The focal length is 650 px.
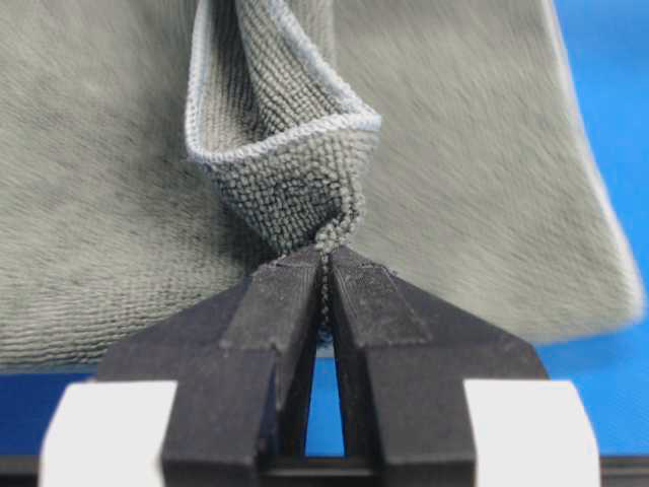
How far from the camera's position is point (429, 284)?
191mm

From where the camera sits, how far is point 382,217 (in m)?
0.196

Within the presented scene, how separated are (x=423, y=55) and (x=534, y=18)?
43 mm

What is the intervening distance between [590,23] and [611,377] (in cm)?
13.6

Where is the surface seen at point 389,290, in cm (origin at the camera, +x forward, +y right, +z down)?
(10.7, 1.3, 0.9)

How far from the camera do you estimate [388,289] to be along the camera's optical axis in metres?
0.108

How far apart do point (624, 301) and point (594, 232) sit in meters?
0.022

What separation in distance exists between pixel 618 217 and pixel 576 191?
0.094ft

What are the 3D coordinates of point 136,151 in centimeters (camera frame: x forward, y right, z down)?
(20.0, -5.5, -2.7)

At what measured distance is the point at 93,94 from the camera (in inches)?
8.22

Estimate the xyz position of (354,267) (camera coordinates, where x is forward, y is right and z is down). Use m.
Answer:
(0.125, 0.008, 0.005)

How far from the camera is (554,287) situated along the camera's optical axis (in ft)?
0.627

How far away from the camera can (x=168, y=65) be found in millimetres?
211

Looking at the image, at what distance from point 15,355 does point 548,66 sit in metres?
0.188

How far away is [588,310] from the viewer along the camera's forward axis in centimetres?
18.9

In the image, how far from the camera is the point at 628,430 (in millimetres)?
188

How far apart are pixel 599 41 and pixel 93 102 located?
0.609 feet

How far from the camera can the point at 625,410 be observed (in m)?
0.190
